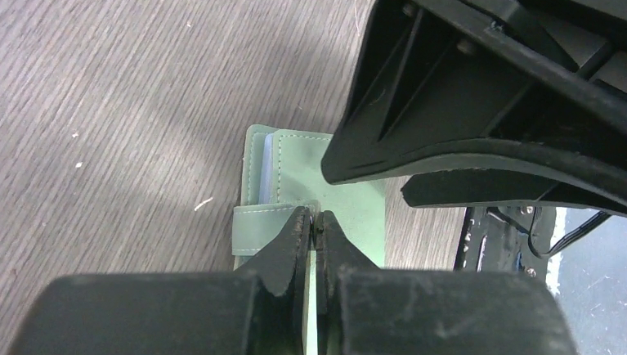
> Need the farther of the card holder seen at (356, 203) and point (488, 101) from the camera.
The card holder seen at (356, 203) is farther.
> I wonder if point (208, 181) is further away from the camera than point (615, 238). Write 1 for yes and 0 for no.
0
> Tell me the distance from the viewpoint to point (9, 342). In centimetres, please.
Estimated at 12.4 cm.
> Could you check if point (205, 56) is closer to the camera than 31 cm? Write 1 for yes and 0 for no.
1
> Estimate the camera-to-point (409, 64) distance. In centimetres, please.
10.9 cm from the camera.
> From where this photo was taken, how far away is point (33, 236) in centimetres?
12.9 cm from the camera.
